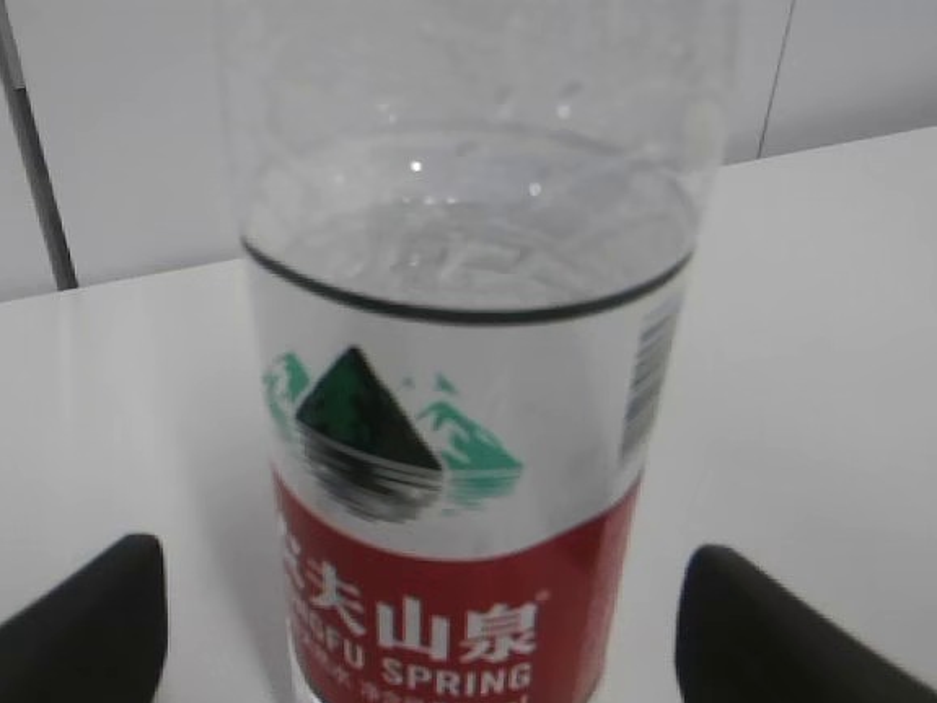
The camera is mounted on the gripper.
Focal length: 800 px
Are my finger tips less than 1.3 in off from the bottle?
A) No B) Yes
B

